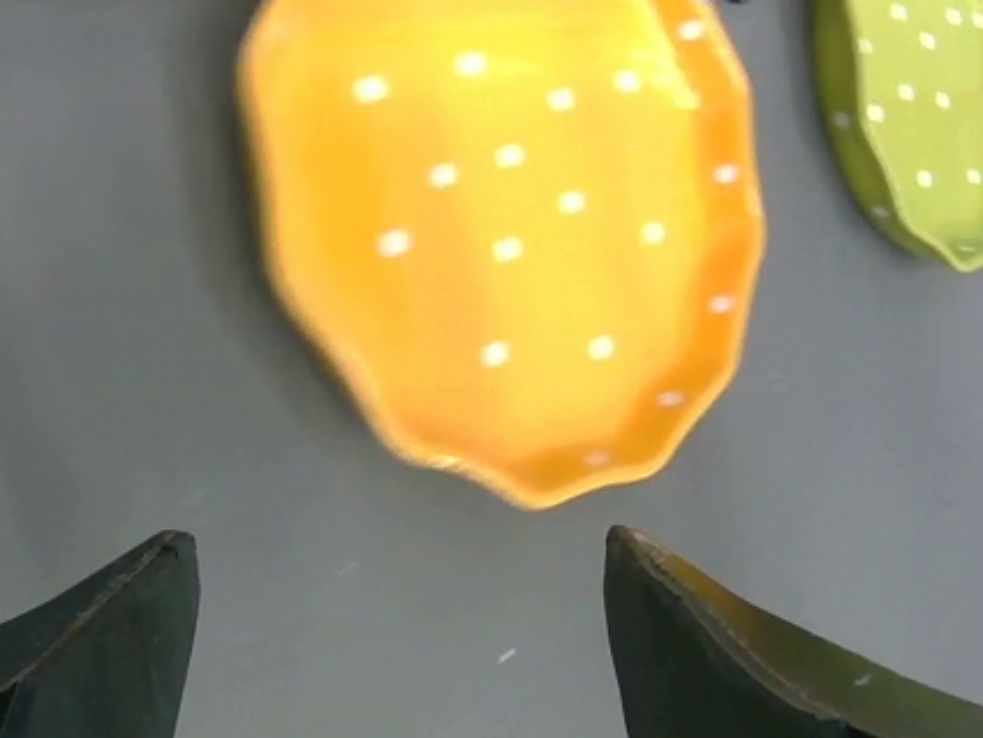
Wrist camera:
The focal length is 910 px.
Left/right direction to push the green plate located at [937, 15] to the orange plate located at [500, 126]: left.
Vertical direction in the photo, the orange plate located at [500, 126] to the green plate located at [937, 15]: up.
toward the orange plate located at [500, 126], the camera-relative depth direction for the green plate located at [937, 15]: closer
